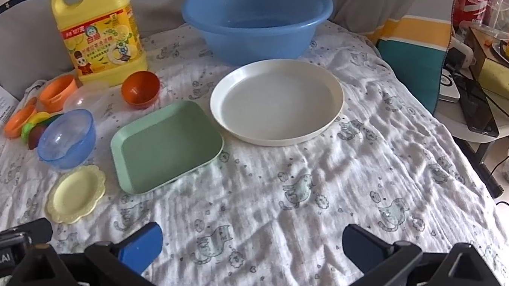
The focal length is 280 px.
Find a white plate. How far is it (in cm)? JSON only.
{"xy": [271, 102], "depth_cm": 40.4}
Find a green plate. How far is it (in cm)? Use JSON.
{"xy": [168, 143], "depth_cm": 37.2}
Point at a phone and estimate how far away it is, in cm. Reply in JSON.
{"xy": [480, 119], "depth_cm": 40.1}
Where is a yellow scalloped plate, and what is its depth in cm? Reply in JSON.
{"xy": [76, 192], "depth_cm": 32.7}
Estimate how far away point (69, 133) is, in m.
0.398
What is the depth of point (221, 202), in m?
0.298
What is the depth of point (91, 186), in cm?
33.1
